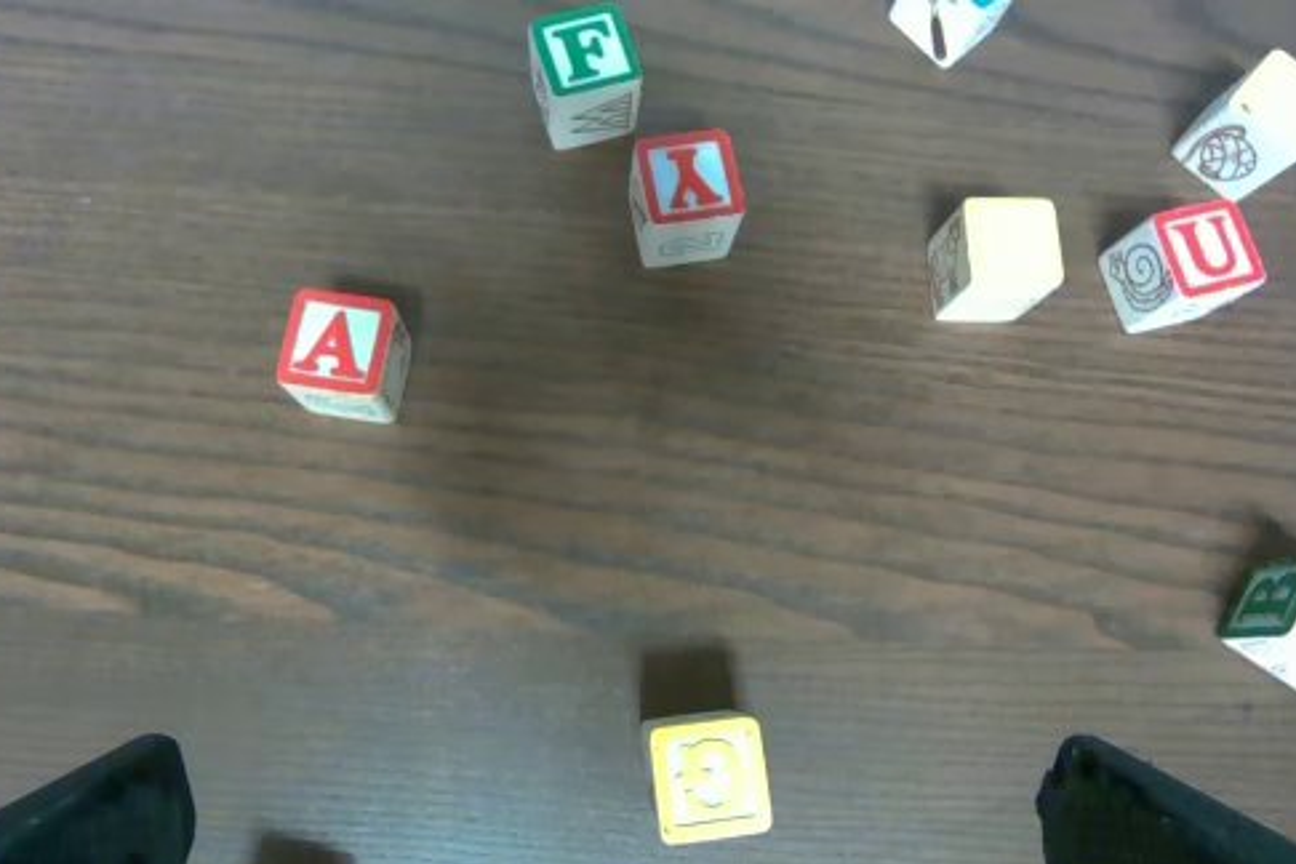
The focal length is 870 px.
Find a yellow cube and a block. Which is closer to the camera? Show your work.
Yellow cube: at (705, 748), depth ~ 23.3 cm
Block: at (1262, 124), depth ~ 28.1 cm
Compare the depths: 23.3 < 28.1
Closer to the camera: yellow cube
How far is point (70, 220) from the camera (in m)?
0.285
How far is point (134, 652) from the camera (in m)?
0.259
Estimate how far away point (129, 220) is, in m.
0.286
